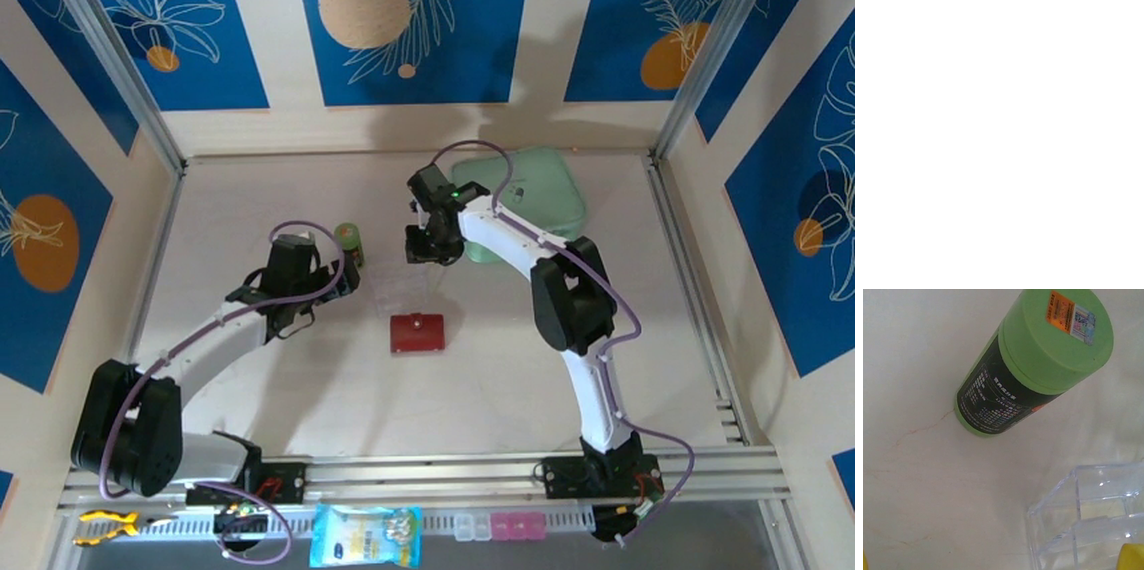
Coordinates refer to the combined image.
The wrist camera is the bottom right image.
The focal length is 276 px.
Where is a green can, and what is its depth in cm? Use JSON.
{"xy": [1036, 359], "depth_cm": 11.6}
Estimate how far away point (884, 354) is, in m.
0.193
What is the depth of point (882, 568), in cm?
16.6
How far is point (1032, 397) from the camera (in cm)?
14.0
